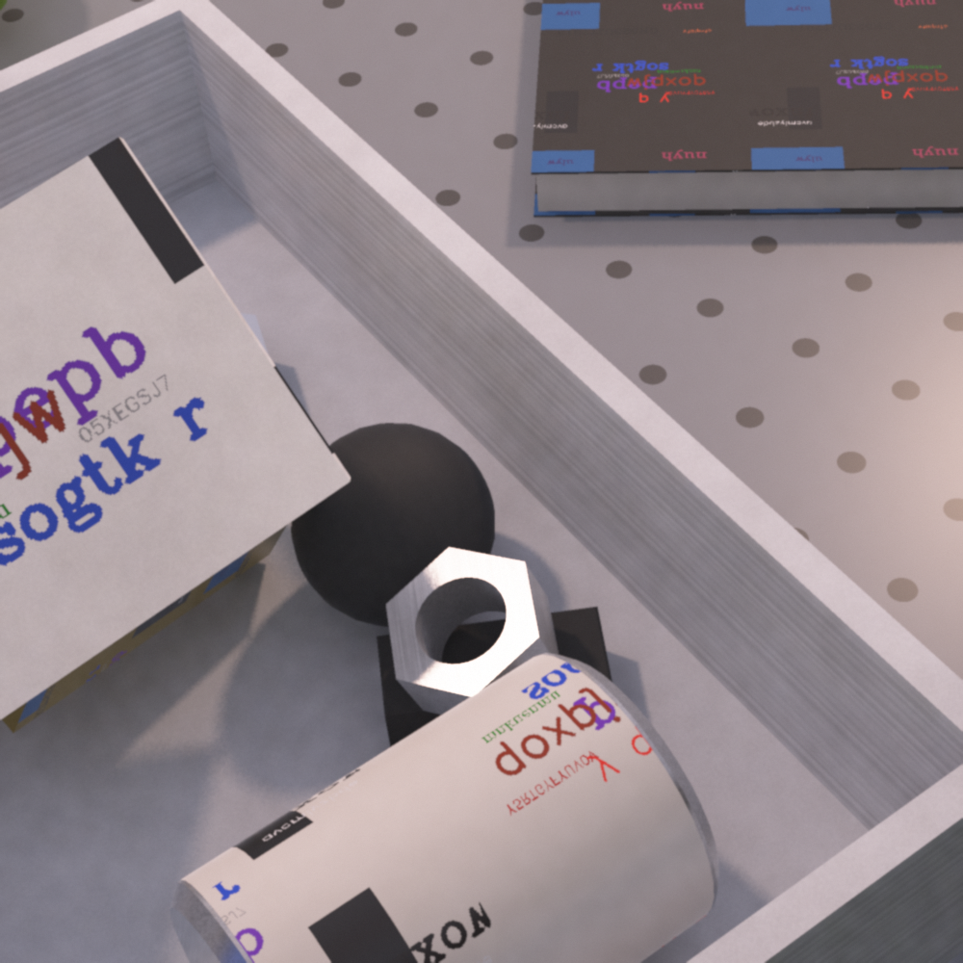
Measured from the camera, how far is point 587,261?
662 millimetres

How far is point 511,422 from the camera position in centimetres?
57.9

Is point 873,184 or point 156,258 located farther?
point 873,184

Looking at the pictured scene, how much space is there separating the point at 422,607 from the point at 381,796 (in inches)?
3.16

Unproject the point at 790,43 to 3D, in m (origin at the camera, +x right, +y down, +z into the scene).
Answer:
(0.109, -0.154, 0.699)

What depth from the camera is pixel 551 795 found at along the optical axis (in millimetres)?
441

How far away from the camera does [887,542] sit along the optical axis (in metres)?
0.58

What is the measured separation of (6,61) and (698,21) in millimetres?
263

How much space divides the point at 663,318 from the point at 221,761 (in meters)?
0.21

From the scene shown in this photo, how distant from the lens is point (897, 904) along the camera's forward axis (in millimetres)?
440

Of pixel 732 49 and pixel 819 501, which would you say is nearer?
pixel 819 501

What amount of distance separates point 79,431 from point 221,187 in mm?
248

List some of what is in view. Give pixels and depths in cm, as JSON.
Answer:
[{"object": "ball", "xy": [391, 517], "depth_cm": 52.4}]

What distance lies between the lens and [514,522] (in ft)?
1.93

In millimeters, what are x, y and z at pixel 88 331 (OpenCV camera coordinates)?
(-92, -35, 466)

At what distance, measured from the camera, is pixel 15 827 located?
53.0cm

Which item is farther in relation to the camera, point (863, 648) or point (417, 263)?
point (417, 263)

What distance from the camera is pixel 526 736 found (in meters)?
0.45
